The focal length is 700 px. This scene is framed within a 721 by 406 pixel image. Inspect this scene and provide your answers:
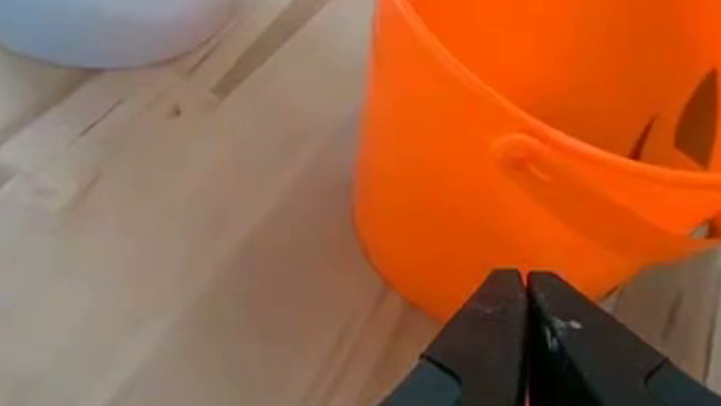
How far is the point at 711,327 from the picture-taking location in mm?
271

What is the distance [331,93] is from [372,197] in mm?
87

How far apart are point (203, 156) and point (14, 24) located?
83 mm

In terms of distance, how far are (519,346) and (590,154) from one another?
8.3 cm

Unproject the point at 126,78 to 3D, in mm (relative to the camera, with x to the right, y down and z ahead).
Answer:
(-91, -49, 290)

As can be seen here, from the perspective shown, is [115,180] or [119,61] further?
[119,61]

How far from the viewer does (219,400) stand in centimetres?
22.1

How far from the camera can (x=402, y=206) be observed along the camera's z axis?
215 millimetres

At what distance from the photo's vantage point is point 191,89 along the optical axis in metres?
0.294

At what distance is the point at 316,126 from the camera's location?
0.969 ft

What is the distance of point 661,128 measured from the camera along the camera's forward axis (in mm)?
262

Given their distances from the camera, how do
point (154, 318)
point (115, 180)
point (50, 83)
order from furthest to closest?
point (50, 83), point (115, 180), point (154, 318)

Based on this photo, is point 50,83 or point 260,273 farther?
point 50,83

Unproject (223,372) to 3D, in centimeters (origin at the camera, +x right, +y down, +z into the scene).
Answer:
(-4.1, 5.2, 22.6)

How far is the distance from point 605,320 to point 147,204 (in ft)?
0.668

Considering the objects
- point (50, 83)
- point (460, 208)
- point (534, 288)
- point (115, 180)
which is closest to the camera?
point (534, 288)

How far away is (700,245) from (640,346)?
11.4 cm

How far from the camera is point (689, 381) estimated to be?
6.6 cm

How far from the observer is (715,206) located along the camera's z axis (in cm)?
16.4

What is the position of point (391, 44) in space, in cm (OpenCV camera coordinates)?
(0.8, -4.0, 17.6)

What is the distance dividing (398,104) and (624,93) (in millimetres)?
132

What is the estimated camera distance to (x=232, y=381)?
0.225 metres

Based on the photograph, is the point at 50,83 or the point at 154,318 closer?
the point at 154,318
